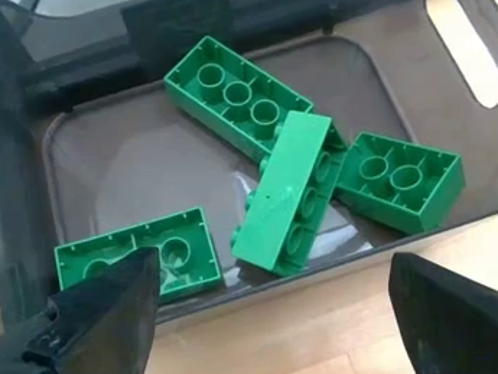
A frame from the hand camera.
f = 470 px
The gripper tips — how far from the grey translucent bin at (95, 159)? 16 cm
